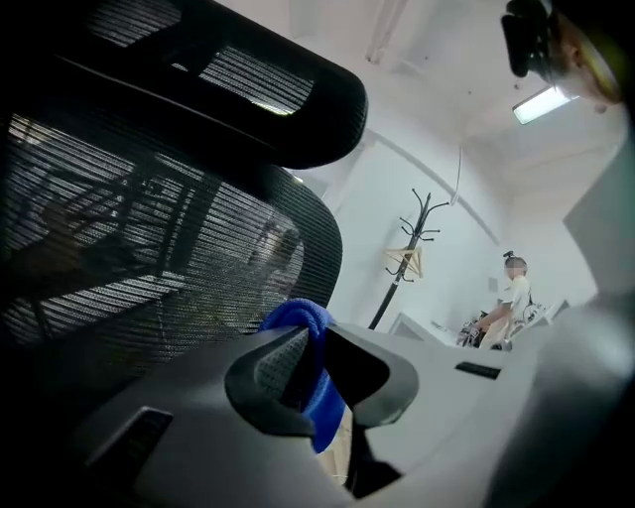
[request] Tell me if the point at (335, 209) is beyond 2 m from the camera.
A. No
B. Yes
[reply] A. No
[request] camera to the point at (391, 302) distance pls
A. 2.33 m
B. 1.26 m
C. 4.34 m
[reply] B. 1.26 m
[request] Between the coat stand @ (416, 238) and the point at (425, 309), which is further from where the shot was taken?
A. the point at (425, 309)
B. the coat stand @ (416, 238)
[reply] A. the point at (425, 309)
[request] what is distance of the point at (416, 205) to the camera
A. 1.75 m
B. 1.23 m
C. 2.50 m
[reply] B. 1.23 m
[request] Is the point at (317, 228) or the point at (376, 288) the nearer one?
A. the point at (317, 228)
B. the point at (376, 288)
[reply] A. the point at (317, 228)
[request] quick q: the point at (323, 269) under 0.4 m from the cam?
A. Yes
B. No
[reply] A. Yes
[request] how far the point at (425, 309) from the coat stand @ (416, 238)
A. 0.39 m
B. 0.83 m
C. 0.18 m
[reply] B. 0.83 m
